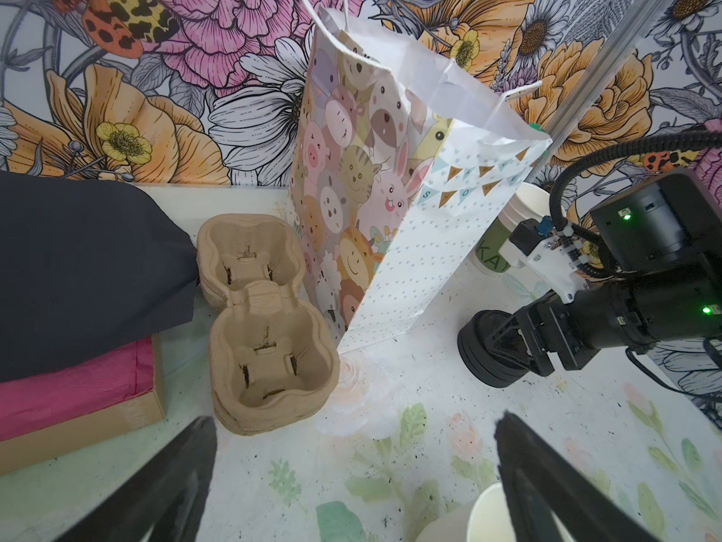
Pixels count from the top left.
Which horizontal direction does the tan pulp cup carrier take toward the black cloth at (72, 275) in this image, right or left?
=> left
Picture-wise, is the tan pulp cup carrier up or down from the black cloth at (72, 275)?
=> down
Would moving the gripper ahead by 10 centimetres carry its fingertips past the tan pulp cup carrier? Yes or no?
=> no
Is 40 centimetres of forward travel enough to carry the fingertips beyond the point where they line up with the black cloth at (72, 275)? Yes or no?
=> yes
